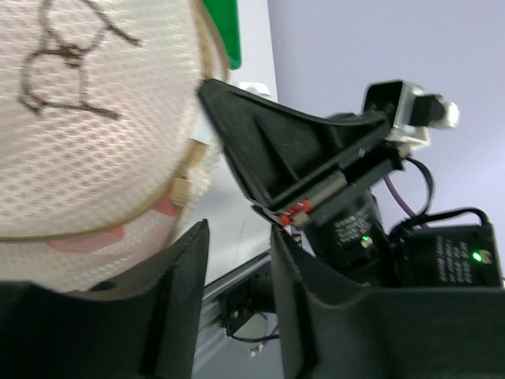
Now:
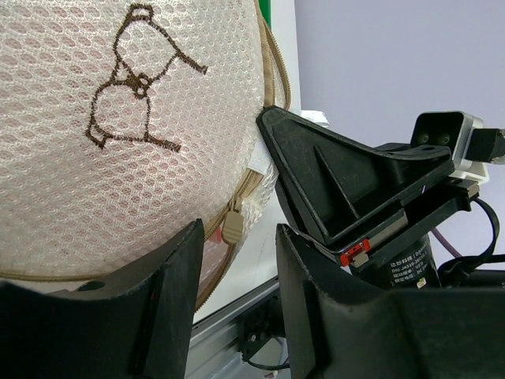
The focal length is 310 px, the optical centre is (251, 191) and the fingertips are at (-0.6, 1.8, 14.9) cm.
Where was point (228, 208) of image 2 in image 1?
[175, 175]
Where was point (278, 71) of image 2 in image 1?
[214, 46]
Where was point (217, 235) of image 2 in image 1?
[165, 200]
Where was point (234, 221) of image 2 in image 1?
[182, 187]
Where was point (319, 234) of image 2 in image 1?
[261, 197]
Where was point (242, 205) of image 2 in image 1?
[189, 173]
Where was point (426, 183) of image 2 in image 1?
[363, 147]
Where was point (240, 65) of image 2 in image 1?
[174, 40]
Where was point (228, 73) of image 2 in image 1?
[163, 46]
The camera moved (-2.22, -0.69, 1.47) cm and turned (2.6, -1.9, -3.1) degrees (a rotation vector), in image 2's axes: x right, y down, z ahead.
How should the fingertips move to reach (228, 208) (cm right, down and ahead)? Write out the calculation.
Match in image 1: (175, 175)
Lens distortion: small
Without the rotation = (175, 175) rotated by (-2.6, 1.9, 3.1) degrees = (187, 185)
Parallax in x = 187 - 228 = -41 px
Pixels from centre = 187 - 251 = -64 px
Depth = (focal length * move right - pixels from centre * move ahead) / parallax = (310 * (-2.22) - (-64) * 1.47) / (-41) = (-688.2 - (-94.08)) / (-41) = -594.12 / (-41) = 14.5 cm
Right of the camera = (x - centre x) * depth / focal length = (228 - 251) * 14.5 / 310 = -1.1 cm
Down from the camera = (y - centre y) * depth / focal length = (208 - 191) * 14.5 / 310 = 0.8 cm
From the fingertips = (right, down, depth) - fingertips = (-1.1, 0.8, 14.5) - (-0.6, 1.8, 14.9) = (-0.5, -1.0, -0.4) cm
Would the fingertips close on that exact spot? yes
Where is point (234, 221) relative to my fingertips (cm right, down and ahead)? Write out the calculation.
Match in image 1: (182, 187)
Lens distortion: small
Without the rotation = (182, 187) rotated by (-2.6, 1.9, 3.1) degrees = (193, 198)
Parallax in x = 193 - 234 = -41 px
Pixels from centre = 193 - 251 = -58 px
Depth = (focal length * move right - pixels from centre * move ahead) / parallax = (310 * (-2.22) - (-58) * 1.47) / (-41) = (-688.2 - (-85.26)) / (-41) = -602.94 / (-41) = 14.7 cm
Right of the camera = (x - centre x) * depth / focal length = (234 - 251) * 14.7 / 310 = -0.8 cm
Down from the camera = (y - centre y) * depth / focal length = (221 - 191) * 14.7 / 310 = 1.4 cm
From the fingertips = (right, down, depth) - fingertips = (-0.8, 1.4, 14.7) - (-0.6, 1.8, 14.9) = (-0.2, -0.4, -0.2) cm
Would the fingertips close on that exact spot? yes
